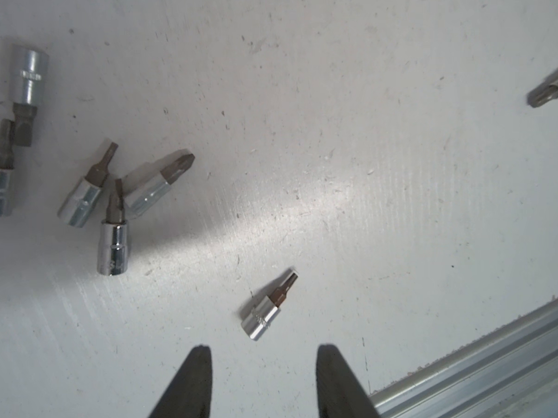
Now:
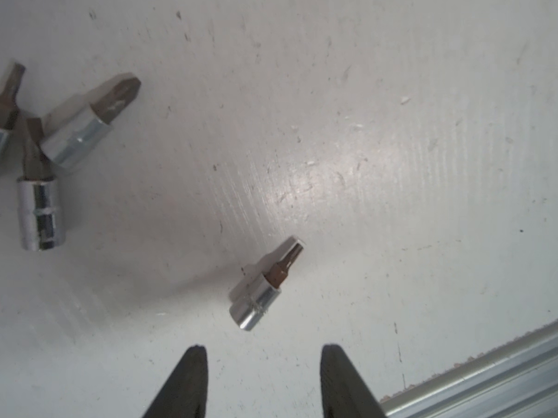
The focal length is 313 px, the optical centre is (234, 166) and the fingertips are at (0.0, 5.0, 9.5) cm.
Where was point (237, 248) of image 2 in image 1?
[248, 276]
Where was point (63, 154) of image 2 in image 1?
[137, 205]
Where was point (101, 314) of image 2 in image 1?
[141, 327]
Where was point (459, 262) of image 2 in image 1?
[409, 289]
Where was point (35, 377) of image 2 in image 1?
[81, 381]
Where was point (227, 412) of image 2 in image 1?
[230, 414]
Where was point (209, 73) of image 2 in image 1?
[239, 150]
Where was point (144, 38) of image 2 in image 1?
[198, 127]
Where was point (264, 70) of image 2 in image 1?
[276, 149]
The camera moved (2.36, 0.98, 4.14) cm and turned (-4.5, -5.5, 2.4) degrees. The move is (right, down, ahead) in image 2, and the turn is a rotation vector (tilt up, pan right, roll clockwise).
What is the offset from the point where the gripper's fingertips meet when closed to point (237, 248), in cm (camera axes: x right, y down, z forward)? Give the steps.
In image 1: (248, 276)
Lens distortion: small
Without the rotation = (248, 276) rotated by (4.5, 5.5, -2.4) degrees = (282, 249)
Parallax in x = 282 - 237 = 45 px
Pixels from centre = 282 - 234 = 48 px
Depth = (focal length × move right - pixels from centre × move ahead) / parallax = (313 × 2.36 - 48 × 4.14) / 45 = (738.68 - 198.72) / 45 = 539.96 / 45 = 12.0 cm
Right of the camera = (x - centre x) × depth / focal length = (237 - 234) × 12.0 / 313 = 0.1 cm
Down from the camera = (y - centre y) × depth / focal length = (248 - 166) × 12.0 / 313 = 3.1 cm
From the fingertips = (right, down, depth) - fingertips = (0.1, 3.1, 12.0) - (0.0, 5.0, 9.5) = (0.1, -1.9, 2.5) cm
Would the fingertips close on that exact spot? no
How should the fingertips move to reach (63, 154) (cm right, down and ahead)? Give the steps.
In image 1: (137, 205)
Lens distortion: small
Without the rotation = (137, 205) rotated by (4.5, 5.5, -2.4) degrees = (171, 183)
Parallax in x = 171 - 63 = 108 px
Pixels from centre = 171 - 234 = -63 px
Depth = (focal length × move right - pixels from centre × move ahead) / parallax = (313 × 2.36 - (-63) × 4.14) / 108 = (738.68 - (-260.82)) / 108 = 999.5 / 108 = 9.3 cm
Right of the camera = (x - centre x) × depth / focal length = (63 - 234) × 9.3 / 313 = -5.1 cm
Down from the camera = (y - centre y) × depth / focal length = (154 - 166) × 9.3 / 313 = -0.4 cm
From the fingertips = (right, down, depth) - fingertips = (-5.1, -0.4, 9.3) - (0.0, 5.0, 9.5) = (-5.1, -5.4, -0.2) cm
Would the fingertips close on that exact spot? no
